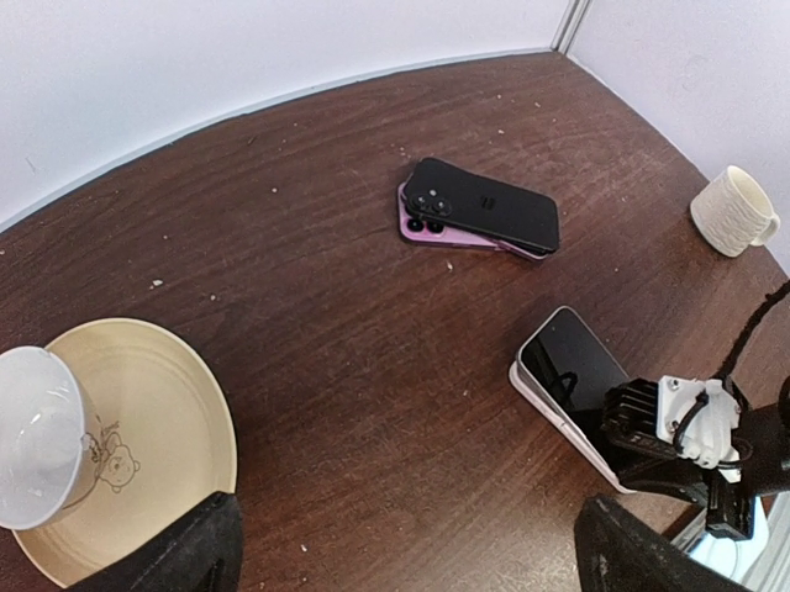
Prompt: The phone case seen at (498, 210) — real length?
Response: 0.149 m

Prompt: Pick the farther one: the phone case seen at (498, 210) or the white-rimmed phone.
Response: the phone case

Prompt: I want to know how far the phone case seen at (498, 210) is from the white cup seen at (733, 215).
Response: 0.329 m

